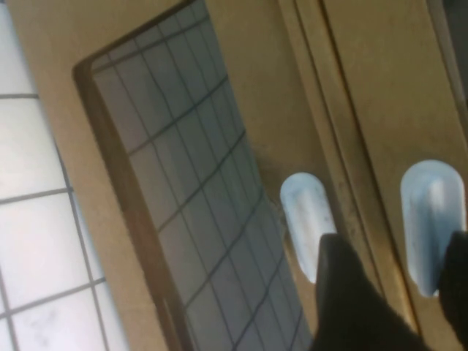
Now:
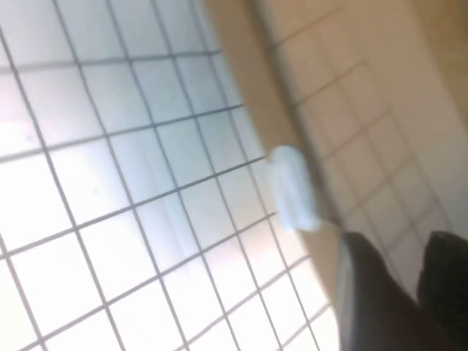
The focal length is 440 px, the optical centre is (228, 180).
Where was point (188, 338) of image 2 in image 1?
out of view
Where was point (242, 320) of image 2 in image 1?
out of view
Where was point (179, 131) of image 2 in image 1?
out of view
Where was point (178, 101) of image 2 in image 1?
out of view
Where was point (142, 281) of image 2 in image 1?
out of view
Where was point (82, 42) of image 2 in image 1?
out of view
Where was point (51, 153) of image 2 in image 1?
out of view
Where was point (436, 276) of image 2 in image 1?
on the gripper
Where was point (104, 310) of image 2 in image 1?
out of view
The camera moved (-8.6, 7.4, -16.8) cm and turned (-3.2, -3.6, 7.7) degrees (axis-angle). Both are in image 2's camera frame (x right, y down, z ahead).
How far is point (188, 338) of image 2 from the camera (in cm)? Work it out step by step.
Same point in image 1: out of view, so can't triangulate
Depth by eye: about 29.8 cm
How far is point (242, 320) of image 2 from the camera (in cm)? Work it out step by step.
Same point in image 1: out of view, so can't triangulate
Depth by eye: about 33.2 cm
